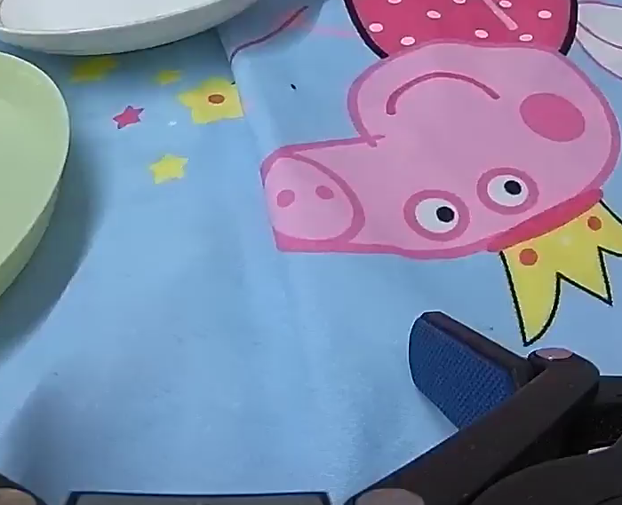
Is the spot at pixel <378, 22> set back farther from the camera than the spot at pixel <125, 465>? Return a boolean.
true
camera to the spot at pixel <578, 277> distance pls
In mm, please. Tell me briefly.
Maybe 189 mm.
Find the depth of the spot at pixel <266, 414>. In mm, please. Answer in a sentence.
The camera is 164 mm from the spot at pixel <266, 414>.
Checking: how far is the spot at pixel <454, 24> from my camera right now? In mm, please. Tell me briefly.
285 mm from the camera.
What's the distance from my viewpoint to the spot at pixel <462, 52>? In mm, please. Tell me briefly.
Approximately 271 mm.
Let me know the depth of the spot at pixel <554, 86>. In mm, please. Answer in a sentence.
I'd say 253 mm.
